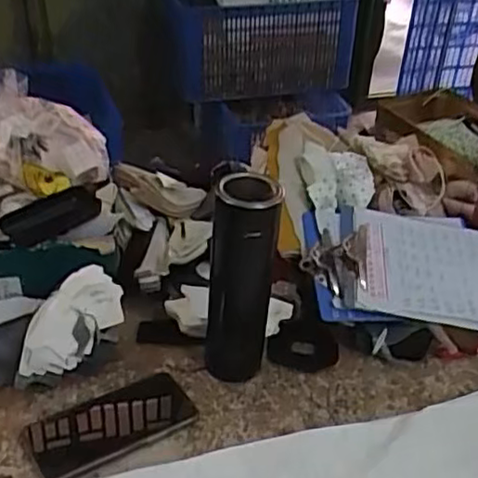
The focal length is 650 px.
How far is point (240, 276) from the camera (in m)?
0.639
